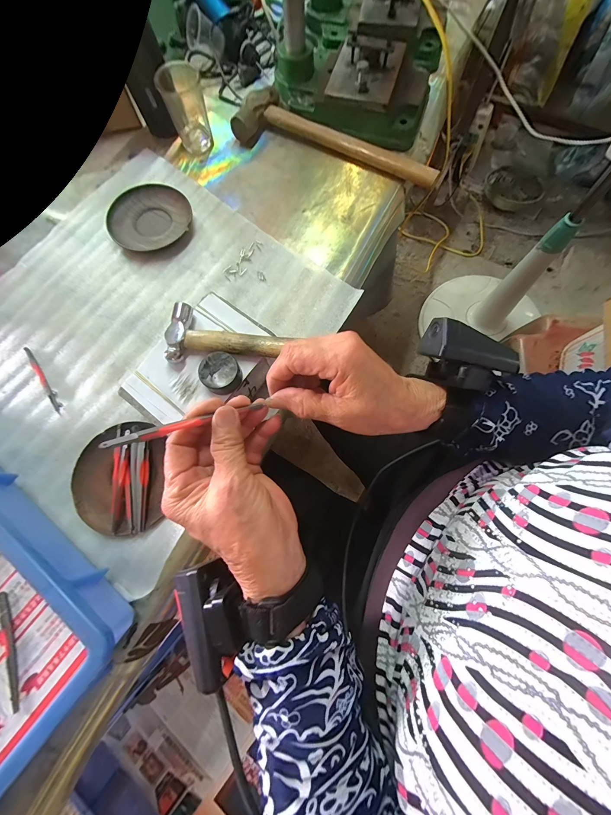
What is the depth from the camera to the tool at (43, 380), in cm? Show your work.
Edge pixels: (24, 347), (62, 412)
True size across the view ≈ 9.2 cm
Size in the image = √((62 − 24)² + (412 − 347)²) = 75 px
Focal length ≈ 290 px
Distance = focal length × true size ÷ size in the image = 290 × 9.2 ÷ 75 = 35.6 cm
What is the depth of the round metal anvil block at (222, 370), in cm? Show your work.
Edge pixels: (197, 373), (242, 373)
True size across the view ≈ 4.3 cm
Size in the image = 242 − 197 = 45 px
Distance = focal length × true size ÷ size in the image = 290 × 4.3 ÷ 45 = 27.7 cm
